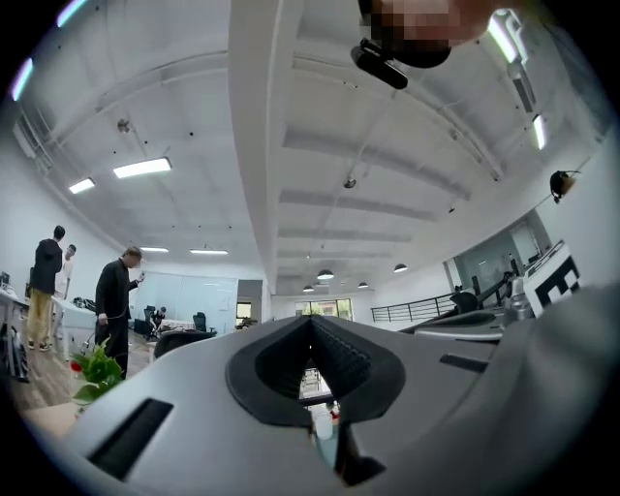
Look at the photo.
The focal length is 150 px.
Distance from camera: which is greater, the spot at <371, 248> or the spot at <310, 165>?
spot at <371, 248>
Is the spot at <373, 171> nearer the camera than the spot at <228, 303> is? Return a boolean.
True
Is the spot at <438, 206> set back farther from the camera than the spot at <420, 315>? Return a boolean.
False
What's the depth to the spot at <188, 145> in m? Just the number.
1.93
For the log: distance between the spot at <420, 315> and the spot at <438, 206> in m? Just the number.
4.76
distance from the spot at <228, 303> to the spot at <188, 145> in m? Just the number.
4.95
